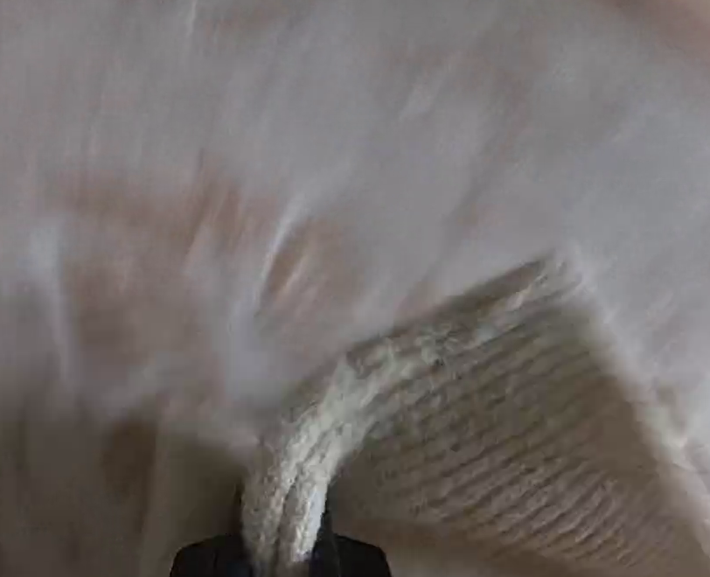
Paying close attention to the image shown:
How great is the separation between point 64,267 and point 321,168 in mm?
104

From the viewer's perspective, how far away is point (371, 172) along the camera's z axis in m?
0.216

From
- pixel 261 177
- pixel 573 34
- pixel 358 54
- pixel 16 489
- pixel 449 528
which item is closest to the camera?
pixel 16 489

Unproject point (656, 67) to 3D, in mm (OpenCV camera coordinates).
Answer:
(305, -226, 443)

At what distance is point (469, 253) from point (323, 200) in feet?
0.204

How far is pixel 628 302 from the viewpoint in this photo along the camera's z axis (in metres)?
0.246

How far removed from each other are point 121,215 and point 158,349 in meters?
0.049

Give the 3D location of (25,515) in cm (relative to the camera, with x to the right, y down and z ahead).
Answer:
(-9.0, 6.1, 11.8)

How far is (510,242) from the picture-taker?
8.97 inches

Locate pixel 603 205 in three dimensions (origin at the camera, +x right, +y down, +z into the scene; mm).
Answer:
(138, -49, 274)

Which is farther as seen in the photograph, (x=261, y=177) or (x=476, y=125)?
(x=476, y=125)

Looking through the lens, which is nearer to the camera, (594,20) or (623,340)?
(623,340)

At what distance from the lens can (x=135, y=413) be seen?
143 mm

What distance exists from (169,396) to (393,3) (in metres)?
0.264

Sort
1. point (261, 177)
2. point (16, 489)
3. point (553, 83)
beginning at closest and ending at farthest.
point (16, 489) < point (261, 177) < point (553, 83)

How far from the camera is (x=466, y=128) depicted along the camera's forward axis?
255 mm

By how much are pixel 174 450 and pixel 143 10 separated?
0.672 feet

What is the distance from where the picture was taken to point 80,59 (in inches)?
7.63

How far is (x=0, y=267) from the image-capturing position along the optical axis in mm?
144

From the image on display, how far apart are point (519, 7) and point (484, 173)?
0.719 ft

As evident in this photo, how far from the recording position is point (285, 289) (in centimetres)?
17.6

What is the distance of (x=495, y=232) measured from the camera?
0.743ft

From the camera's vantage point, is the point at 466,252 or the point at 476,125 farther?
the point at 476,125
